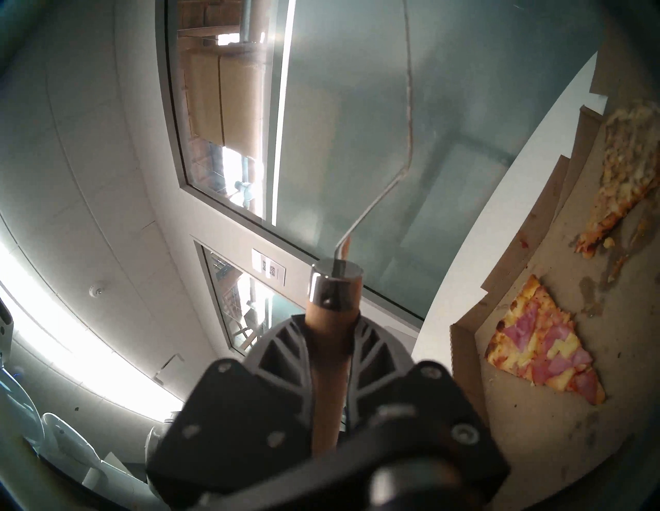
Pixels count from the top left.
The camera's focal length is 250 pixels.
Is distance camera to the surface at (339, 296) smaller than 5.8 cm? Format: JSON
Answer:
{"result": false}
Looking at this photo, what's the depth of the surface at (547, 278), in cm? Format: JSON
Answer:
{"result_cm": 29.0}
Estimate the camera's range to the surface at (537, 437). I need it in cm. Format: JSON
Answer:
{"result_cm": 16.8}
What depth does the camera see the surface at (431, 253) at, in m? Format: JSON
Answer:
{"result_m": 1.125}
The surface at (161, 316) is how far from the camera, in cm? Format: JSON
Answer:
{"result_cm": 296.2}
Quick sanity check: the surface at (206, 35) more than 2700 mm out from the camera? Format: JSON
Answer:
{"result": false}
